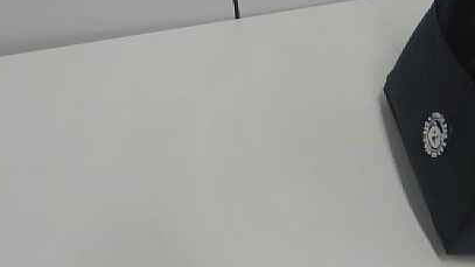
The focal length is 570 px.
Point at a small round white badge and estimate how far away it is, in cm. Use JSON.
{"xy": [437, 126], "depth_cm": 44.0}
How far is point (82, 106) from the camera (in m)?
0.579
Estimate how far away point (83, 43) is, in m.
0.685
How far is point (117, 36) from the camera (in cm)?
69.0
